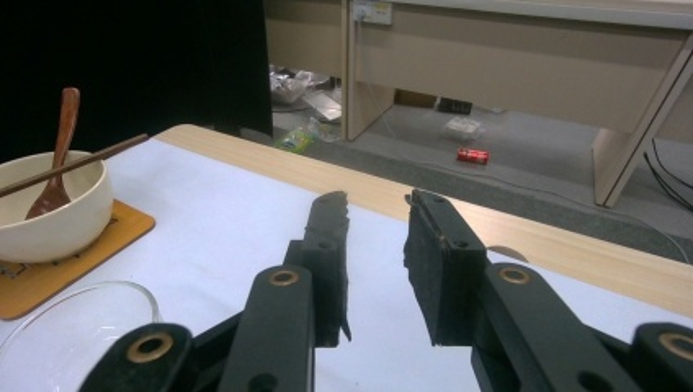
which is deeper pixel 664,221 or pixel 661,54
Pixel 664,221.

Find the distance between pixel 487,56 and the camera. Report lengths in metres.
~1.37 m.

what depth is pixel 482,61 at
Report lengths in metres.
~1.39 m.

